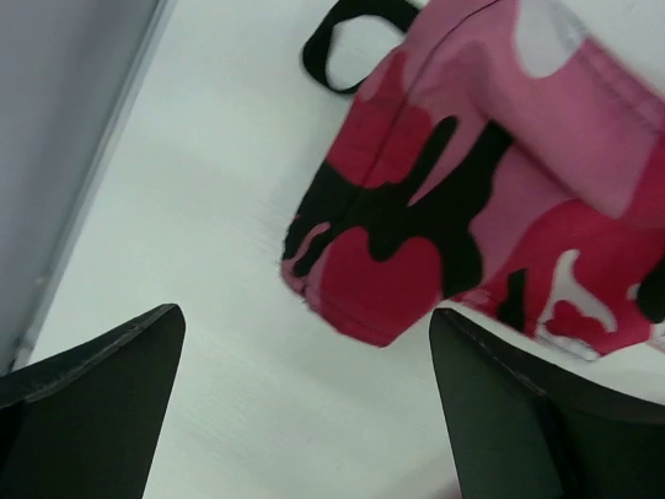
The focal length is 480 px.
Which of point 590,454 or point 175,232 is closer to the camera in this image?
point 590,454

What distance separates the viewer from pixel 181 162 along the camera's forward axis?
0.845 ft

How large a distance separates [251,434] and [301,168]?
16.3 centimetres

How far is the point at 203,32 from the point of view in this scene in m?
0.240

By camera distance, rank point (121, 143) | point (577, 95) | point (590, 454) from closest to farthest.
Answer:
point (590, 454) < point (577, 95) < point (121, 143)

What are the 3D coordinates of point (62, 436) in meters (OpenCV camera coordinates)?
(-0.047, 0.032, 0.081)

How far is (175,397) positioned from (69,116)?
0.577 feet

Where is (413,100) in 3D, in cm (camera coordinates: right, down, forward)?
(3.6, -6.7, 21.8)

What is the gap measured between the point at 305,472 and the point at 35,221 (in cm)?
22.8

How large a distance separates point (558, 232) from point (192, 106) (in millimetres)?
189

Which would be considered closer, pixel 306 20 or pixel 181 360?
pixel 306 20

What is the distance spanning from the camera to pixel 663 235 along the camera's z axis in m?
0.201

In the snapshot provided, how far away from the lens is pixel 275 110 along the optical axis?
9.56 inches

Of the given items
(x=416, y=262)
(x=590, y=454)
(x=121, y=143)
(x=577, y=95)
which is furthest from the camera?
(x=121, y=143)

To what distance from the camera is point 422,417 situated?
10.55 inches

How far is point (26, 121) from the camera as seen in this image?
0.813 ft

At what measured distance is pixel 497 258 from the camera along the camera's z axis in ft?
0.719

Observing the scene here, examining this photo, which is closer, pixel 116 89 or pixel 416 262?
pixel 416 262

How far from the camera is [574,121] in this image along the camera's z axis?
0.633 ft

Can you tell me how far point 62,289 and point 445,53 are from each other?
0.254 meters

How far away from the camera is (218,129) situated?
25.0cm

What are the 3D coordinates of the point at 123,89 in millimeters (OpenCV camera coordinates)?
(-113, -87, 259)
